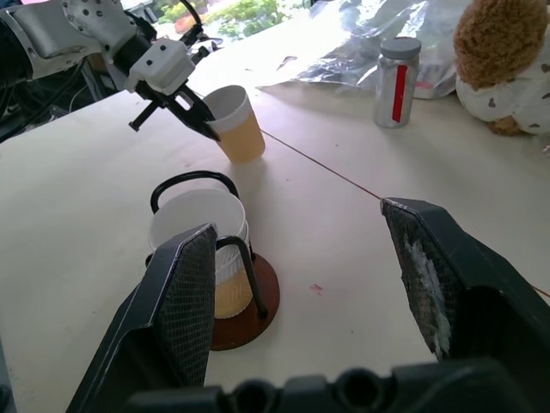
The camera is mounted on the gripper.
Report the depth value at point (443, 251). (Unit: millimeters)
Around 65 millimeters.
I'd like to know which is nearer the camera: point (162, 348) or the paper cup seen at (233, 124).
That would be point (162, 348).
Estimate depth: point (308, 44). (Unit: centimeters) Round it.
I'd say 66 centimeters.
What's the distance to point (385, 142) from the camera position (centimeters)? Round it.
It's 45 centimeters away.
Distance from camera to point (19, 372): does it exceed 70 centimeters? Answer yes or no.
No
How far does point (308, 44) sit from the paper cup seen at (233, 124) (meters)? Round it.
~0.36 meters
